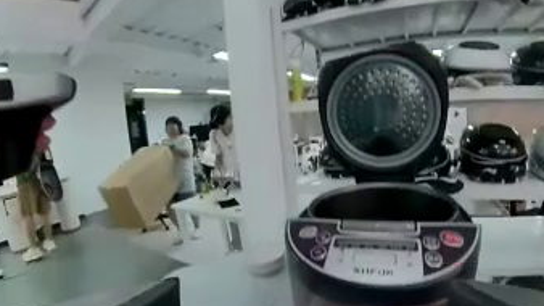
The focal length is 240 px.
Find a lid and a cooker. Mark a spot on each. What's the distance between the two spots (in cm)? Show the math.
Lid: at (383, 100), depth ≈ 48.4 cm
Cooker: at (380, 250), depth ≈ 21.9 cm
Offset in the image plane ≈ 23.5 cm
Depth offset = 48.4 - 21.9 = 26.5 cm
Distance = √(offset in the image plane² + depth offset²) = √(23.5² + 26.5²) = 35.4 cm
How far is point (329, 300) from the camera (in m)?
0.21
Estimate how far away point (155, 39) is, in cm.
297.0
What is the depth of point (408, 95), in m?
0.46
